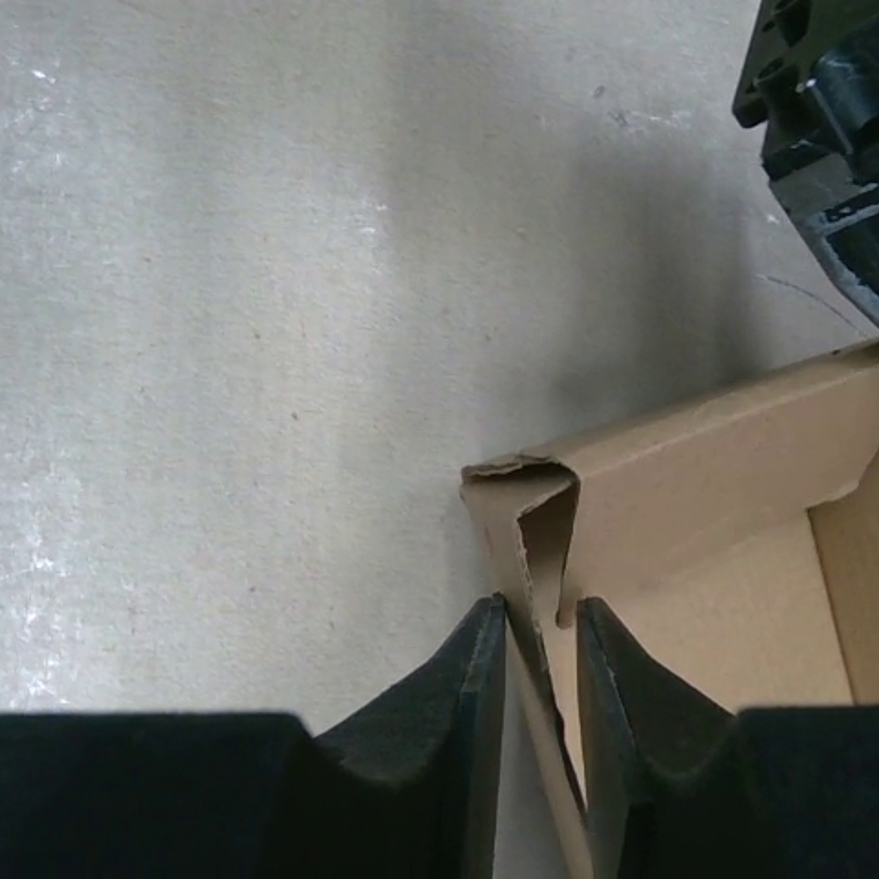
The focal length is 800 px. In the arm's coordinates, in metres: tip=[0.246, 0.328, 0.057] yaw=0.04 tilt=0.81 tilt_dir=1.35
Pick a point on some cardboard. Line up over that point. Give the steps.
Cardboard: pixel (837, 557)
Where the gripper would land: (525, 576)
Gap right in the picture ≈ 0.086 m
Gap up in the picture ≈ -0.003 m
Picture right, in the arm's axes = (cos(yaw), sin(yaw)) = (cos(0.04), sin(0.04)) = (0.999, 0.040)
Picture up, in the arm's axes = (-sin(yaw), cos(yaw)) = (-0.040, 0.999)
Move = gap right * picture right + gap up * picture up = 0.086 * (0.999, 0.040) + (-0.003) * (-0.040, 0.999) = (0.086, 0.000) m
Target = tip + move = (0.246, 0.328) + (0.086, 0.000) = (0.332, 0.328) m
Distance to move = sqrt(0.086^2 + 0.000^2) = 0.086 m
Lined up before the move (within 0.02 m)? 0.086 >= 0.02, so no
